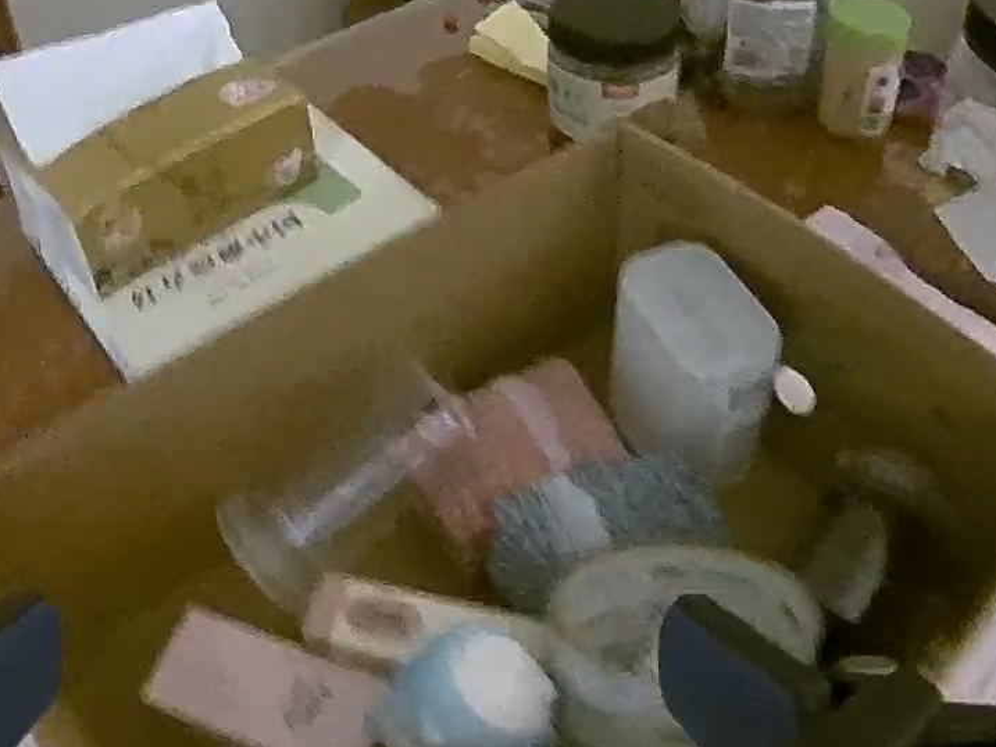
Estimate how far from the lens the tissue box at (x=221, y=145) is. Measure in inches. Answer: 18.6
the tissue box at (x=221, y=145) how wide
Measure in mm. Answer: 70
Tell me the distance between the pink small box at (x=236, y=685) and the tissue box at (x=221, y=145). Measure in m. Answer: 0.255
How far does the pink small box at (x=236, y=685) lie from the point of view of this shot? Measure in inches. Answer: 12.8
